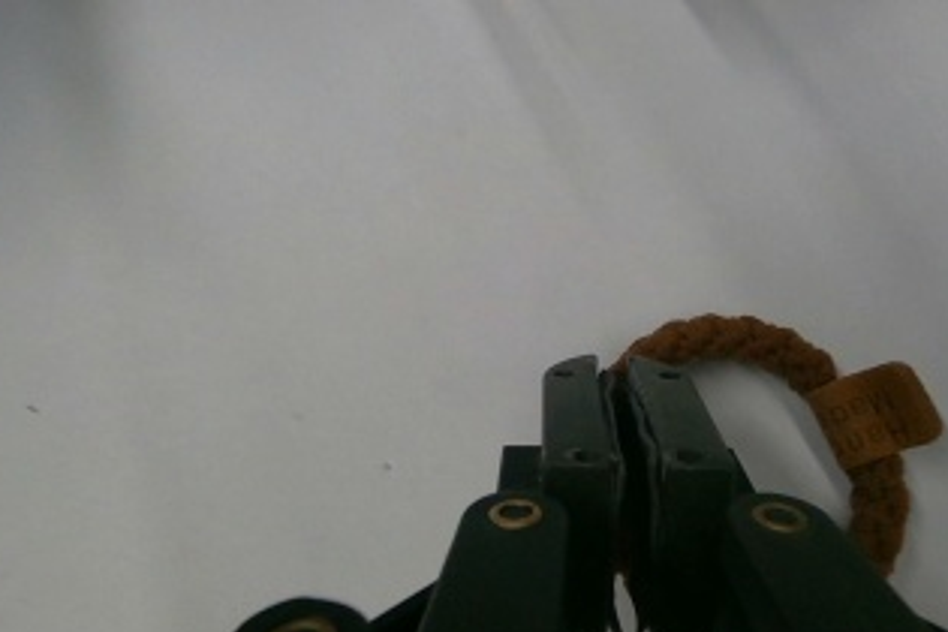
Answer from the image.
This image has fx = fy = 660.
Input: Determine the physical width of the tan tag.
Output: about 0.015 m
